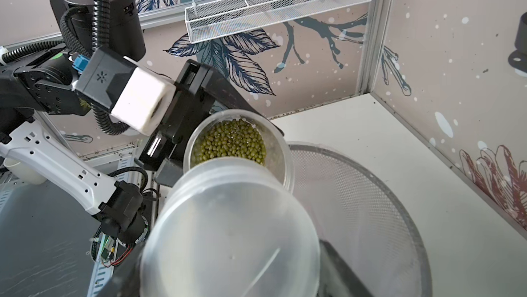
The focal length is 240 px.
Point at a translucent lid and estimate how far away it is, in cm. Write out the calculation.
Location: (231, 263)
Edges: (145, 246), (318, 246)
Apparent span = 318 - 145 = 173 px
Actual span: about 5.9 cm
Depth = focal length * actual span / apparent span = 240 * 5.9 / 173 = 8.2 cm
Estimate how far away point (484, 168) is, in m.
0.54
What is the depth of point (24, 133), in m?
0.41
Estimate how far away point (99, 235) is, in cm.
59.3
